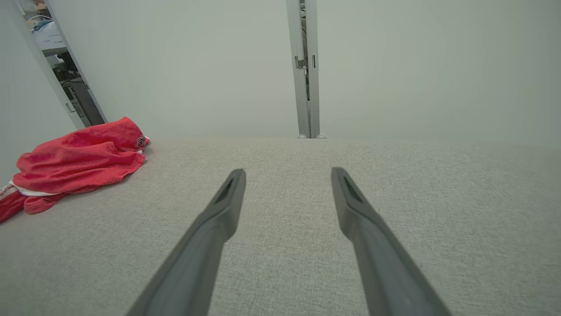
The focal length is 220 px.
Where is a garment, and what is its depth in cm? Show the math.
Pixel: (79, 162)
Endpoints: (58, 138), (79, 193)
Apparent span = √((79 - 58)² + (193 - 138)²) = 59 px
Actual span ≈ 10.2 cm
Distance from the camera = focal length × actual span / apparent span = 220 × 10.2 / 59 = 38.0 cm
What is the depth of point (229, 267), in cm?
22.6
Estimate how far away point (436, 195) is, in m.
0.275
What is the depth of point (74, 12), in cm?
79.2
